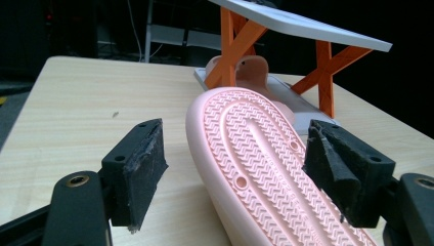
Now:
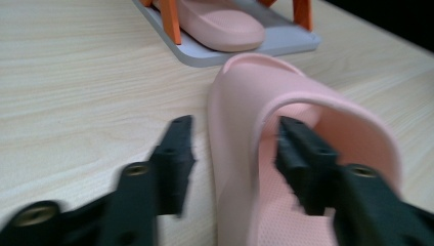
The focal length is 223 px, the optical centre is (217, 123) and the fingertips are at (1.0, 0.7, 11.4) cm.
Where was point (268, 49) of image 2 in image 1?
[297, 130]
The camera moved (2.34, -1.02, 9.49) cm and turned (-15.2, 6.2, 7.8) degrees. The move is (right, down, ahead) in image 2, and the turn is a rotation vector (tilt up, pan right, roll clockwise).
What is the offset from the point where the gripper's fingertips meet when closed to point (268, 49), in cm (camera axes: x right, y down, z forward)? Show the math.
Match in image 1: (297, 130)
Lens distortion: small
Corrected for the turn = (297, 130) rotated by (15.2, -6.2, -7.8) degrees = (269, 61)
Parallax in y = 61 - 49 = 12 px
Pixels from centre = 61 - 123 = -62 px
Depth = (focal length * move down - pixels from centre * move ahead) / parallax = (223 * (-1.02) - (-62) * 9.49) / 12 = (-227.46 - (-588.38)) / 12 = 360.92 / 12 = 30.1 cm
Right of the camera = (x - centre x) * depth / focal length = (268 - 217) * 30.1 / 223 = 6.9 cm
Down from the camera = (y - centre y) * depth / focal length = (49 - 123) * 30.1 / 223 = -10.0 cm
Offset = (right, down, depth) - fingertips = (6.9, -10.0, 30.1) - (1.0, 0.7, 11.4) = (5.9, -10.7, 18.7) cm
Between the fingers? no
